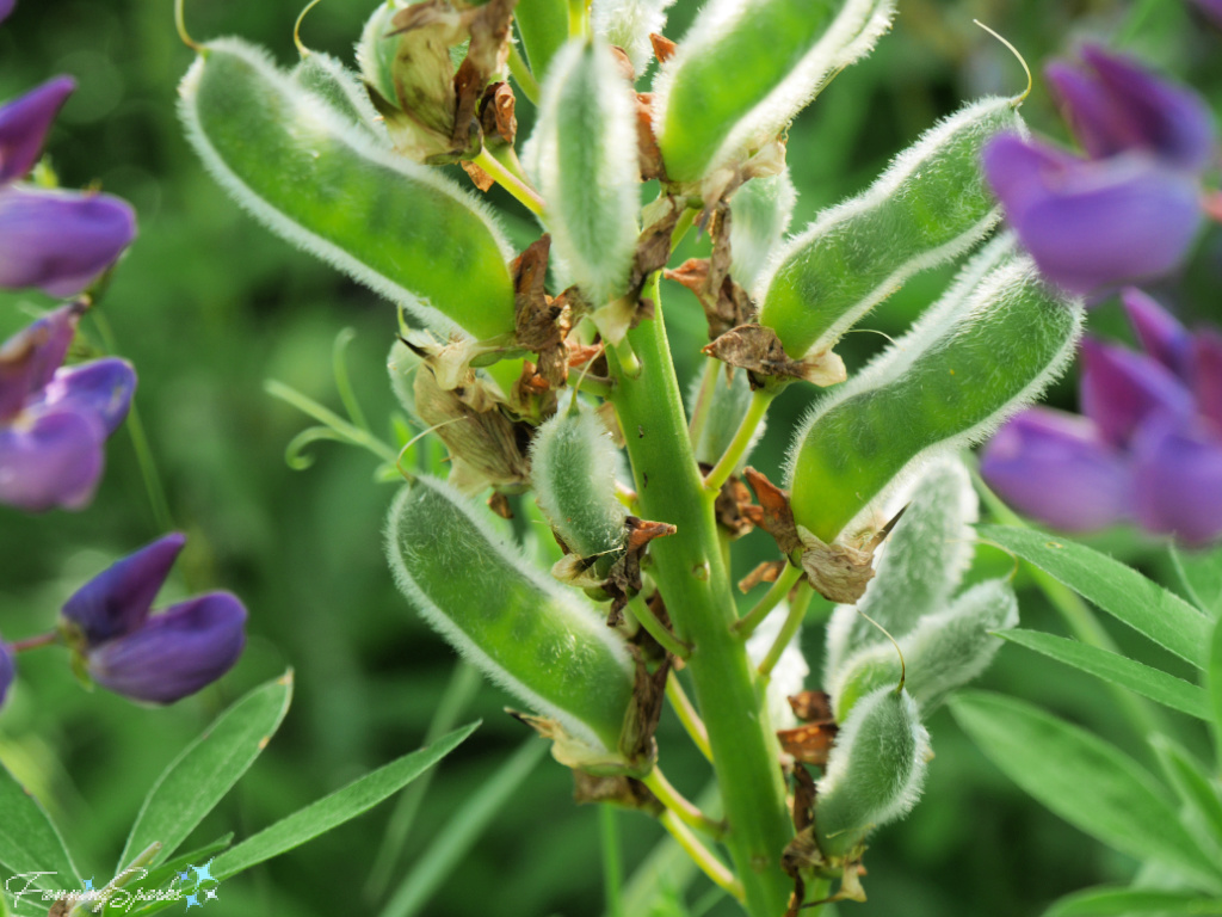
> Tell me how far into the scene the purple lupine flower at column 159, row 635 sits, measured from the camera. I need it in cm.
roughly 16.6 centimetres
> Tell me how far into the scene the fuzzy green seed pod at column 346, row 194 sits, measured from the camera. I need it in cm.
roughly 16.3 centimetres
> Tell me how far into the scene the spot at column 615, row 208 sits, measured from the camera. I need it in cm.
roughly 15.7 centimetres
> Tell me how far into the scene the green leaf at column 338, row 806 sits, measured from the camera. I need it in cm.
roughly 16.8 centimetres
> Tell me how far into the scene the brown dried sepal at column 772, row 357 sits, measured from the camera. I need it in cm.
roughly 17.1 centimetres
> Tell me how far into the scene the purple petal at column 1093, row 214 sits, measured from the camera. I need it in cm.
roughly 12.6 centimetres
